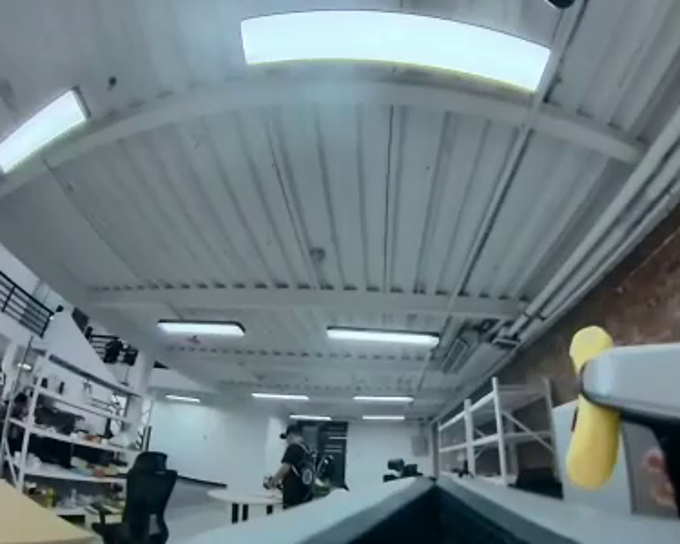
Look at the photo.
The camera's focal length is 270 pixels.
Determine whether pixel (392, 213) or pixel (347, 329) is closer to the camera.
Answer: pixel (392, 213)
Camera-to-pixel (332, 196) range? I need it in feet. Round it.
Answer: 6 feet
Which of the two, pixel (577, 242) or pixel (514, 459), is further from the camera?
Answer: pixel (514, 459)
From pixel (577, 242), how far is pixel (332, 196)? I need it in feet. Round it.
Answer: 6 feet
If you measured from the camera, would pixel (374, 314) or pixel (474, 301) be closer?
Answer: pixel (474, 301)
